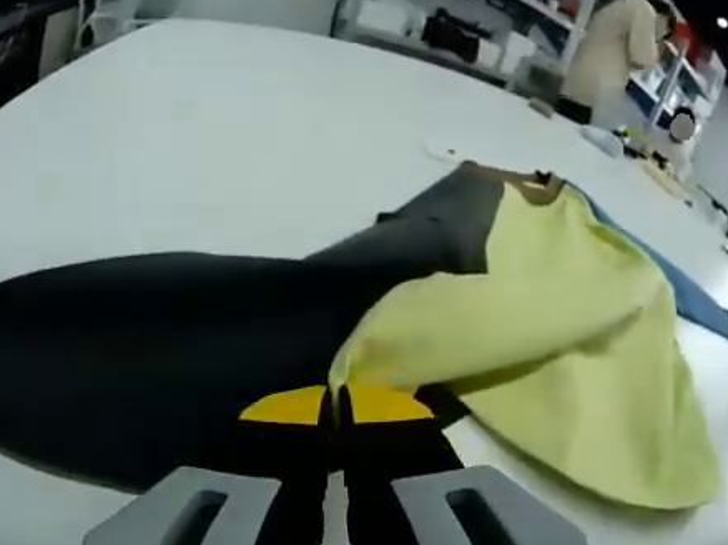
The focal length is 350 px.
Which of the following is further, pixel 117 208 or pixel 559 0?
pixel 559 0

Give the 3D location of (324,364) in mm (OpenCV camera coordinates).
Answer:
(-15, 37, 135)

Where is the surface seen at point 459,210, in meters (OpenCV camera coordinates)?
(0.063, -0.040, 0.223)

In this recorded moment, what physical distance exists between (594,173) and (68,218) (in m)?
0.724

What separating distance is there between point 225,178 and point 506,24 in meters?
2.907

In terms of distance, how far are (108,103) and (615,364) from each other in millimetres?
443

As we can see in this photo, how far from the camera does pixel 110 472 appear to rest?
0.079 metres

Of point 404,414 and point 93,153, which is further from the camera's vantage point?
point 93,153

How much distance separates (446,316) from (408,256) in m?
0.040

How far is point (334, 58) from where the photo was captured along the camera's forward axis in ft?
1.770

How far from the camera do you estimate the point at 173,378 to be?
0.110 meters

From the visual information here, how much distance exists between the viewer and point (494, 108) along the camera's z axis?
0.617 metres

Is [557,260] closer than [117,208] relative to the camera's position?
No

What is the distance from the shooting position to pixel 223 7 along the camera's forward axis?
5.467 ft

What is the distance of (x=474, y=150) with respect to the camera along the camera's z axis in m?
0.378

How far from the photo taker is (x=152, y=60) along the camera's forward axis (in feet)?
1.110

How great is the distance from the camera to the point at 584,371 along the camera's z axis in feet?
0.490
